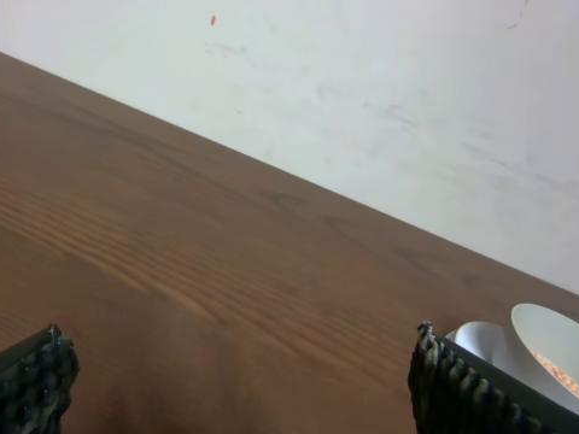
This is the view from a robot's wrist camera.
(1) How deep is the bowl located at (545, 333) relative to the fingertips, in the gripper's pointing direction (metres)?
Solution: 0.205 metres.
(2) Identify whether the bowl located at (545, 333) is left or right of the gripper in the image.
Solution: Right.
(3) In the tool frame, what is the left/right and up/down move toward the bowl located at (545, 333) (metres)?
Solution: Right by 0.277 metres and down by 0.182 metres.
